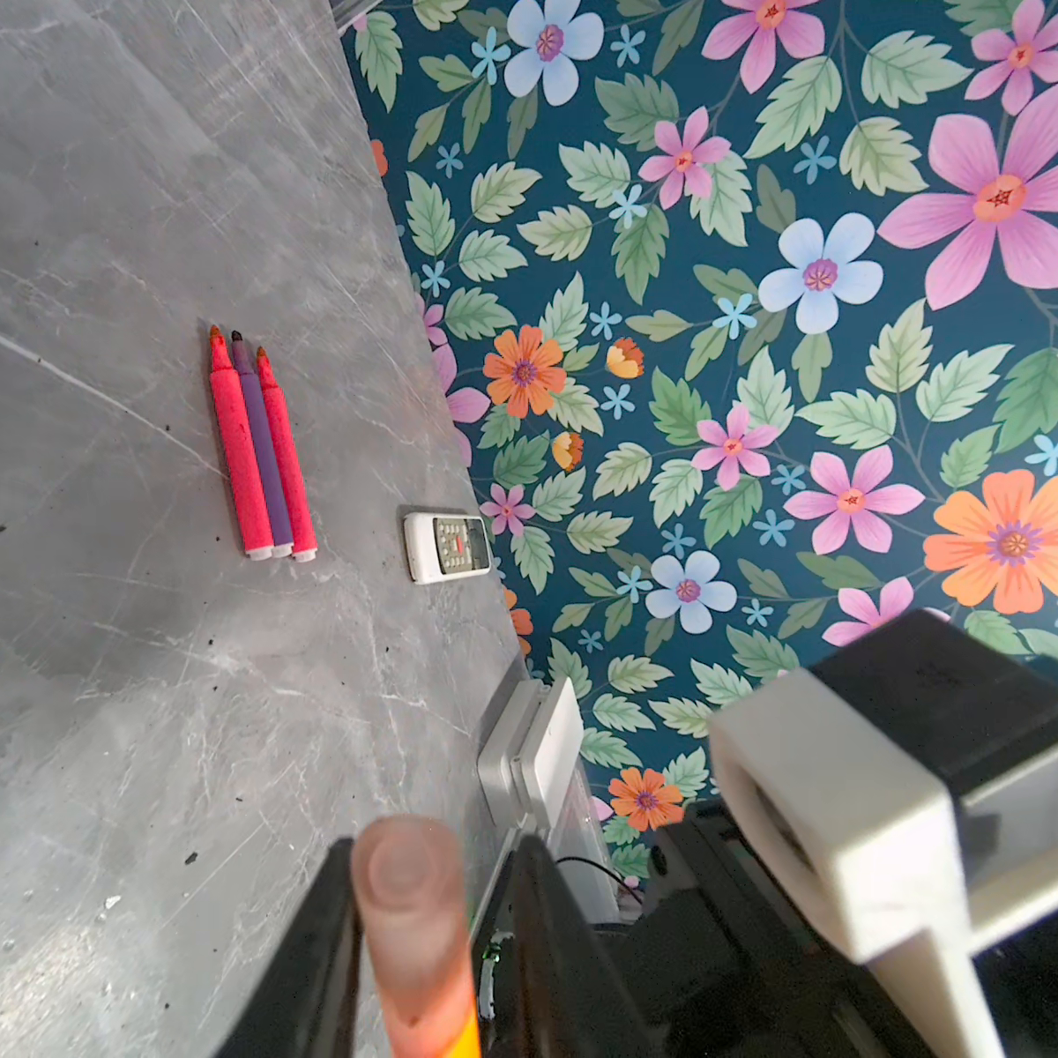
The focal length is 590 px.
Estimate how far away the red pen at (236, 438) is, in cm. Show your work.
Real span ≈ 12.4 cm
Edge pixels: (215, 326), (260, 559)
Span in the image = sqrt((260 - 215)^2 + (559 - 326)^2) = 237 px
Depth = focal length * real span / span in the image = 590 * 12.4 / 237 = 30.9 cm
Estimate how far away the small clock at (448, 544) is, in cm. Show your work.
Real span ≈ 5.3 cm
Edge pixels: (444, 514), (453, 578)
Span in the image = sqrt((453 - 444)^2 + (578 - 514)^2) = 65 px
Depth = focal length * real span / span in the image = 590 * 5.3 / 65 = 48.1 cm
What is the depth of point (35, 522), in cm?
23.5
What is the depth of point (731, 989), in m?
0.124
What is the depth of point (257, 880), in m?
0.297
